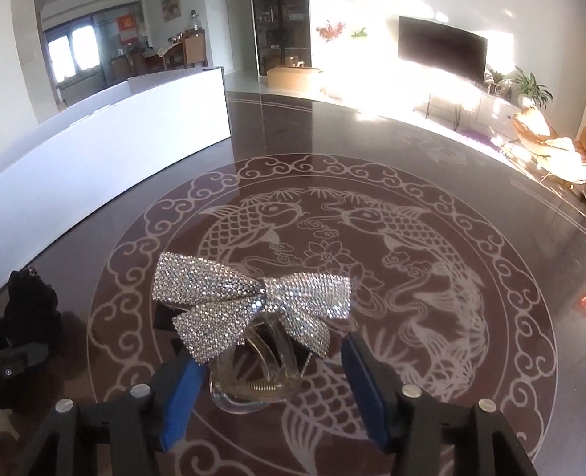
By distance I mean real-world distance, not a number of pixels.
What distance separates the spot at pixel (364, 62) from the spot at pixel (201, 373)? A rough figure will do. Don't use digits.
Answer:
three hundred twenty-five centimetres
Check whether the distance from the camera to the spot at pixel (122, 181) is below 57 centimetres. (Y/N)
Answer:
Y
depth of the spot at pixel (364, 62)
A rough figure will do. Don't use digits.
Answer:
two hundred fifty-one centimetres
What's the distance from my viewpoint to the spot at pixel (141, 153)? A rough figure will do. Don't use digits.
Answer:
twenty-six centimetres
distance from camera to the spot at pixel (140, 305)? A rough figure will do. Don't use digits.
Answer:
sixteen centimetres
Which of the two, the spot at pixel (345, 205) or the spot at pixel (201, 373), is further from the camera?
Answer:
the spot at pixel (345, 205)
